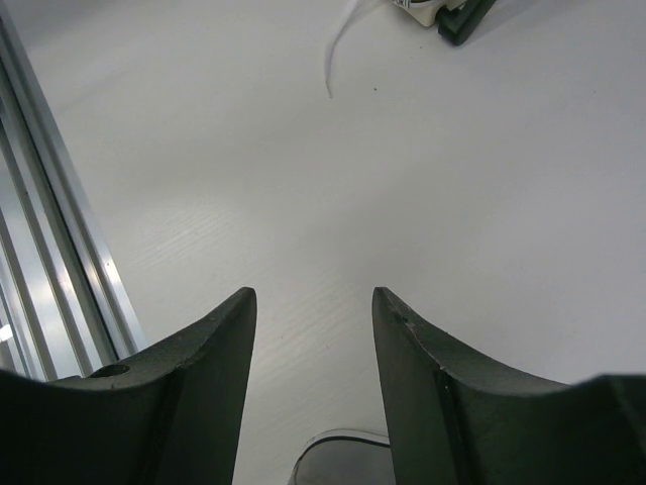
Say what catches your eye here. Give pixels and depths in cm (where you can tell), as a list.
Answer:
- rail (51, 253): 36.6 cm
- loose lace (329, 67)

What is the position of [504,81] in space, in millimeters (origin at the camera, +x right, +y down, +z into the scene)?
(169, -153, 364)

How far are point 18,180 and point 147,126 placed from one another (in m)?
0.141

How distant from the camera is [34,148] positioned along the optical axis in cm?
40.5

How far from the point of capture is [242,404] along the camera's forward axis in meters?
0.123

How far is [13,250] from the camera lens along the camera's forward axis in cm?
37.1

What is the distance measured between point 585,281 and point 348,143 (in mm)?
226

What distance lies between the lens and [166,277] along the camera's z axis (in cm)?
34.6

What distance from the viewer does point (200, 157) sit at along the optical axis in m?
0.377

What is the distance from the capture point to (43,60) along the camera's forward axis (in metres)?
0.435

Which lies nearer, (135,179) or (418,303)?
(418,303)

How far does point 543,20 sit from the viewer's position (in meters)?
0.378

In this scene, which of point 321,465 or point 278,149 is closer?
point 321,465

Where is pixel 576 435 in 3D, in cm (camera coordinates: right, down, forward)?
(2.4, 1.8, 3.7)

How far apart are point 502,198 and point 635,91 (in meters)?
0.159

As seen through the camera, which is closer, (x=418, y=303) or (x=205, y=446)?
(x=205, y=446)

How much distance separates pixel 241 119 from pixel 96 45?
0.204 meters

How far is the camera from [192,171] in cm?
37.4
